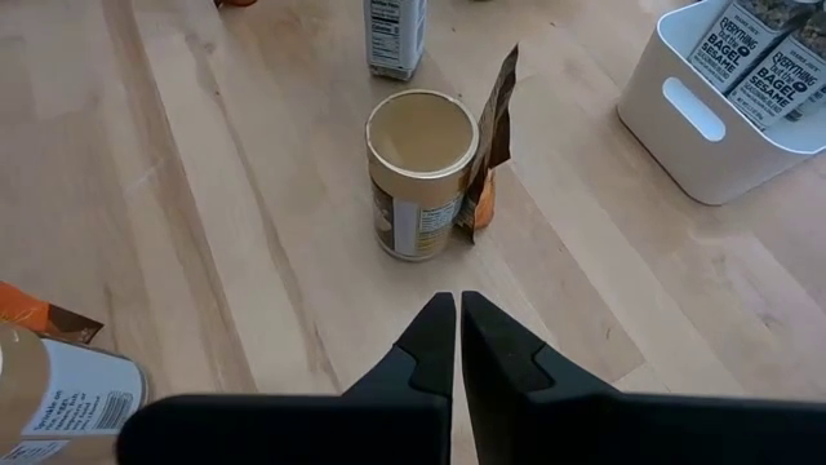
How far should I advance the hand so its fingertips are level with the brown pouch at column 474, row 217 (centimeters)?
around 16.0 cm
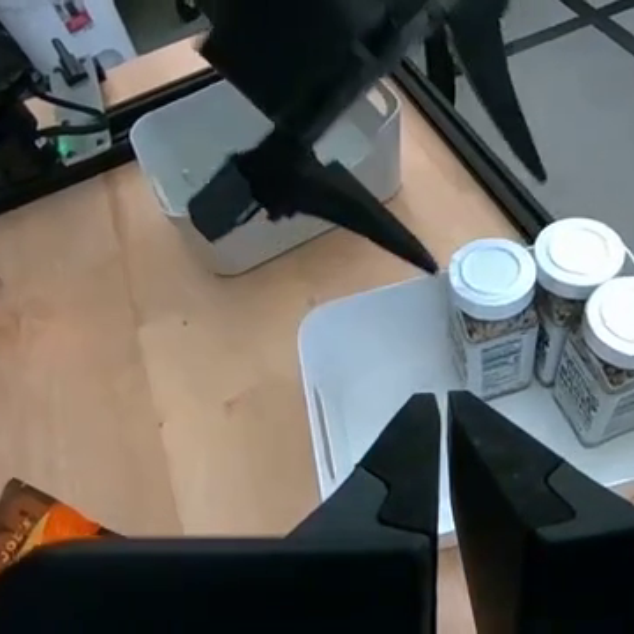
How far should I advance the hand so its fingertips are level with the white-capped spice jar at column 619, row 363 (centimeters)?
around 14.2 cm
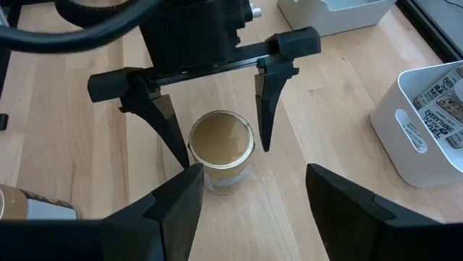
How far should I advance the hand so its fingertips are level with the tan-filled jar at column 222, row 145 (centimeters)?
around 9.7 cm
